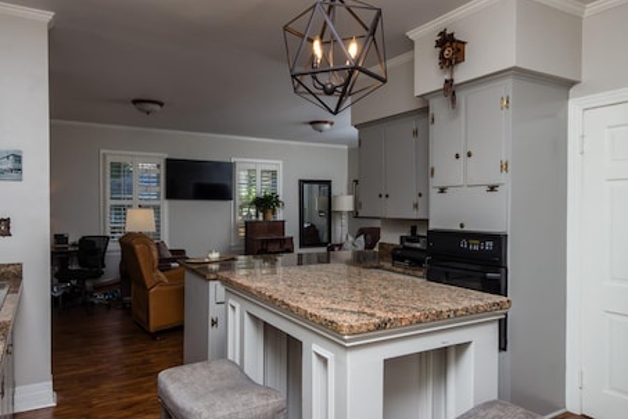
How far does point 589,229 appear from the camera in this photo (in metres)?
3.00

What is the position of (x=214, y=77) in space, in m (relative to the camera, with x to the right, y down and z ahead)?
(-0.99, -1.30, 4.35)

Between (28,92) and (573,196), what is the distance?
3.60 meters

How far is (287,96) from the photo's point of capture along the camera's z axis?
511 cm

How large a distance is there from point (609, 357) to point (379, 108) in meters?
2.48

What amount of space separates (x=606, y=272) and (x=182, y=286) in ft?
12.0

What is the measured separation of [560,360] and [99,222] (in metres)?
6.22

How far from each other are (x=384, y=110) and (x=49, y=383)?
3.31 m

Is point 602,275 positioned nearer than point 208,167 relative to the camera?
Yes

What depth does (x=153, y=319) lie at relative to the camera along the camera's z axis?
4.45 meters

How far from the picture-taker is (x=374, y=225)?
9.07m

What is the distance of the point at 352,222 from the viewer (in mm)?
9359

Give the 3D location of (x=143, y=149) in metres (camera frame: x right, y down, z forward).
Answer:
(-2.77, -0.98, 7.12)

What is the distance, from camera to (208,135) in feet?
25.2

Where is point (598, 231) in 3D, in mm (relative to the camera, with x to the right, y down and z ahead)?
(1788, 134, 2950)

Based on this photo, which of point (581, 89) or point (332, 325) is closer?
point (332, 325)

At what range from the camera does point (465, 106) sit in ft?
9.86

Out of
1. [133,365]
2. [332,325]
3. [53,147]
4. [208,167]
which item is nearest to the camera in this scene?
[332,325]

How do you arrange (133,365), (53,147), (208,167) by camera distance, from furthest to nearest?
(208,167) > (53,147) > (133,365)

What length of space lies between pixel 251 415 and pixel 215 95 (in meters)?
4.18

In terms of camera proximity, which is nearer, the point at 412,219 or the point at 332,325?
the point at 332,325

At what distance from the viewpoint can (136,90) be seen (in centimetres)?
484

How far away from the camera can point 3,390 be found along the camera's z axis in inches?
71.6
